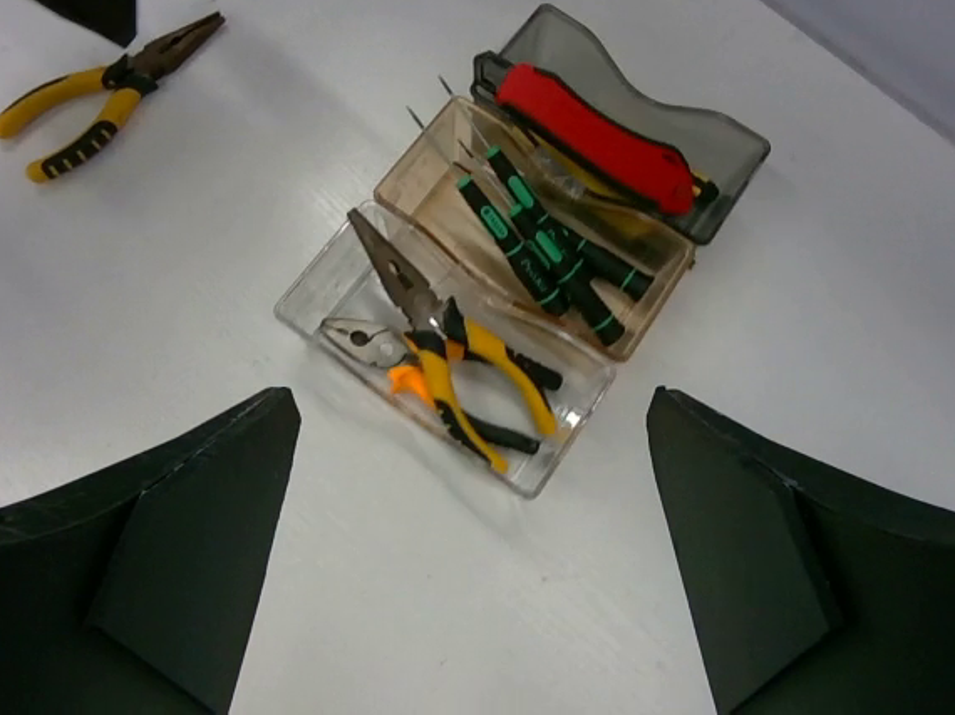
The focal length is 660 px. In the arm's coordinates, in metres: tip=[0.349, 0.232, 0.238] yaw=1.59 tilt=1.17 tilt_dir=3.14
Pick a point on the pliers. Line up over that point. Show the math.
Pliers: pixel (133, 77)
Spot straight below the gripper: (448, 477)
Offset right in the picture ≈ -0.207 m
Offset up in the picture ≈ 0.248 m
Picture right, in the arm's axes = (cos(yaw), sin(yaw)) = (cos(1.59), sin(1.59)) = (-0.019, 1.000)
Picture up, in the arm's axes = (-sin(yaw), cos(yaw)) = (-1.000, -0.019)
Move = offset right * picture right + offset up * picture up = -0.207 * (-0.019, 1.000) + 0.248 * (-1.000, -0.019) = (-0.244, -0.212) m
Goal = tip + move = (0.349, 0.232) + (-0.244, -0.212) = (0.105, 0.020) m
Length of the move = sqrt((-0.244)^2 + (-0.212)^2) = 0.323 m
Already lined up (within 0.02 m)? 0.323 >= 0.02, so no
